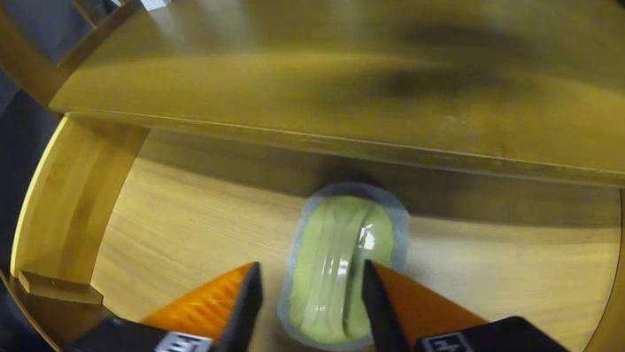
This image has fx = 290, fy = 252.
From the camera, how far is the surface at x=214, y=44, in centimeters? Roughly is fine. The camera is 15 cm from the surface at x=214, y=44.
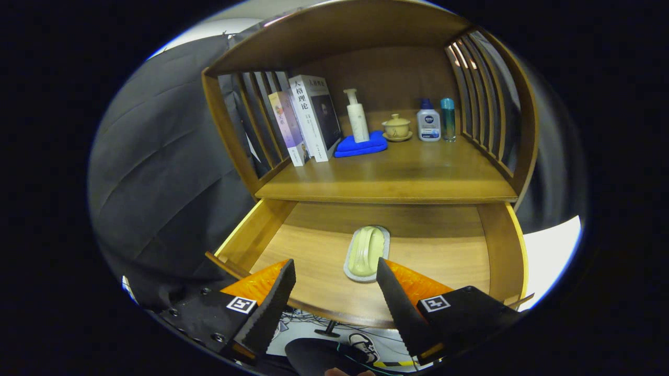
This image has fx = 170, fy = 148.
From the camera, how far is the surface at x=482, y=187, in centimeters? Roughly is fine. The camera is 21 cm from the surface at x=482, y=187.
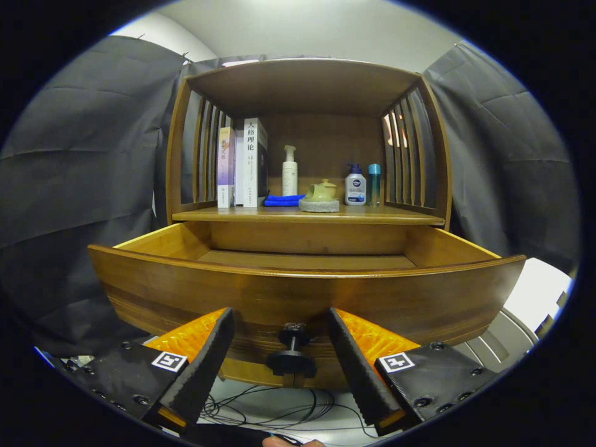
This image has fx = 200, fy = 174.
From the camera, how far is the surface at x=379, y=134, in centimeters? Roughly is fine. The camera is 61 cm from the surface at x=379, y=134.
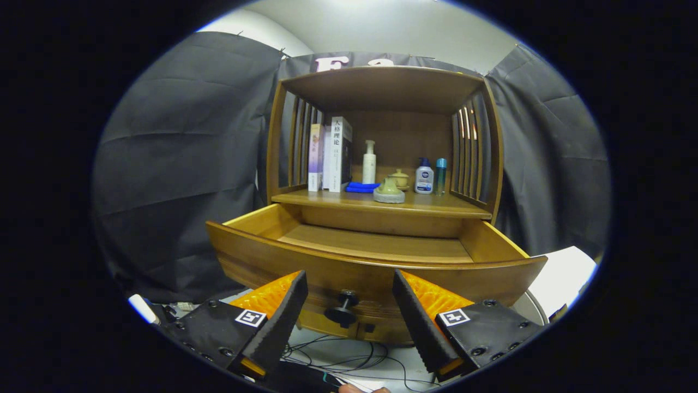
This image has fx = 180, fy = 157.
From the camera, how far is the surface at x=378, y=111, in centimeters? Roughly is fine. The camera is 63 cm from the surface at x=378, y=111.
